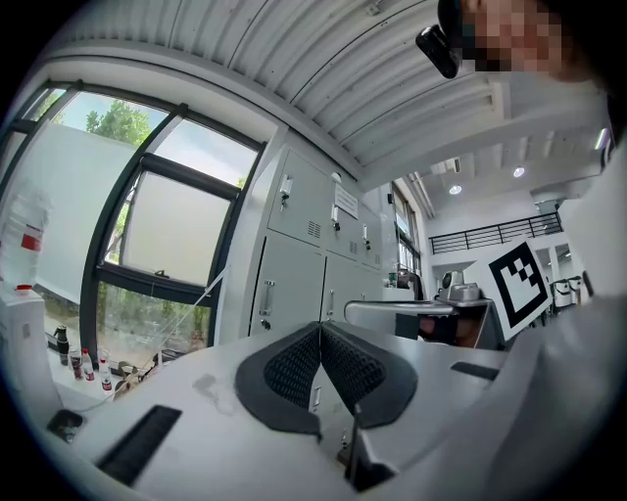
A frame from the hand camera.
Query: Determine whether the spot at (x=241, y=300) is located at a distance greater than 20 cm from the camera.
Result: yes
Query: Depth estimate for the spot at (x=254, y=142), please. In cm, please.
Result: 127.2 cm
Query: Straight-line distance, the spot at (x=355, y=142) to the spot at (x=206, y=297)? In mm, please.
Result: 2145 mm
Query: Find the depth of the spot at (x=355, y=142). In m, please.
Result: 1.534 m
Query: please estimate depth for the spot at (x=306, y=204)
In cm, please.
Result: 63.1 cm
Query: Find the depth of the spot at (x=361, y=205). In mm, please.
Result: 961 mm
